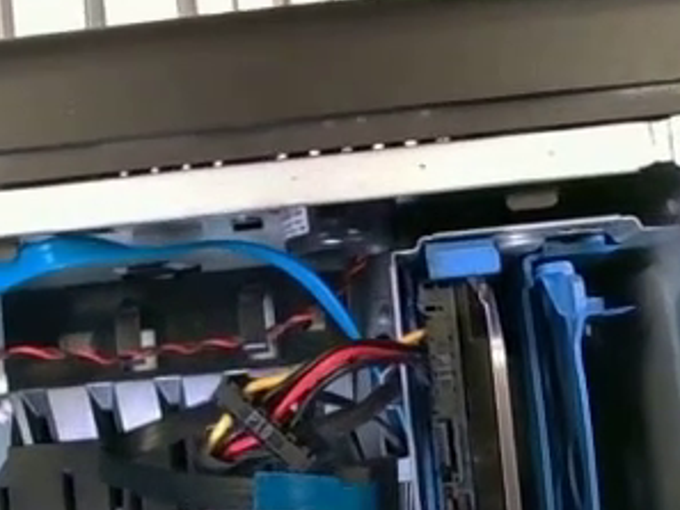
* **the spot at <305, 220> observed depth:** 22.9 cm
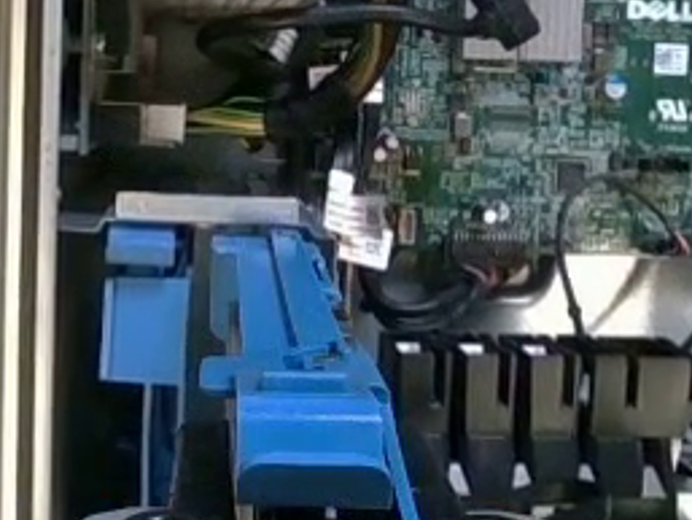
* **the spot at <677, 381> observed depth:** 35.1 cm
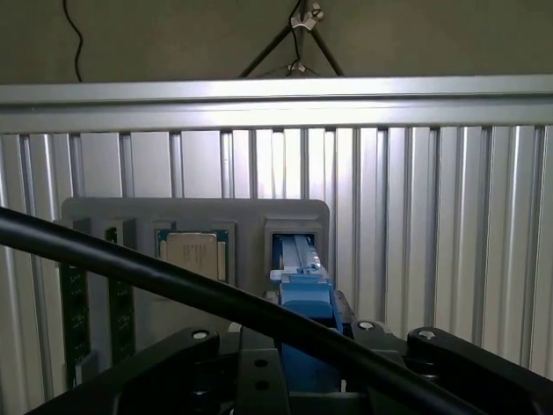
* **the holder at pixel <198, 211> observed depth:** 26.5 cm
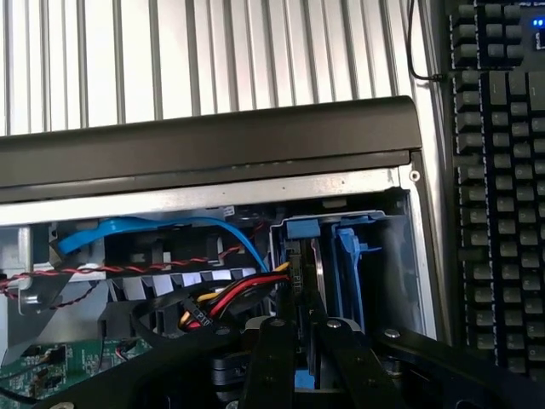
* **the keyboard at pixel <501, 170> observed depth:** 29.3 cm
